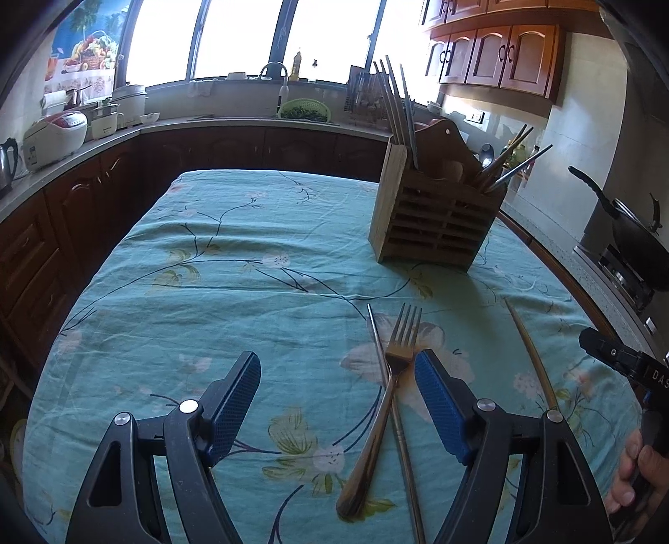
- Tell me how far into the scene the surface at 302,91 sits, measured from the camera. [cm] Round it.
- Somewhere near 138cm.
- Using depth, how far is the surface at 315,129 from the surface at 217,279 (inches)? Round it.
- My estimate is 45in.
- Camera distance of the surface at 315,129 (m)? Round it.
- It's 1.11m away.
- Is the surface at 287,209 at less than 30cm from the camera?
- Nope.
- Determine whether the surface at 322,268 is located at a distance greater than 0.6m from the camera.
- Nope.
